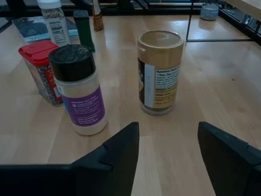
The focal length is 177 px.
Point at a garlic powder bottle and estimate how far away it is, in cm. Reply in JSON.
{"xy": [80, 89], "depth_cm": 18.5}
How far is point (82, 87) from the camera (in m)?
0.185
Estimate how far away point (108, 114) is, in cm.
27.4
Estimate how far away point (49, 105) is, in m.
0.284
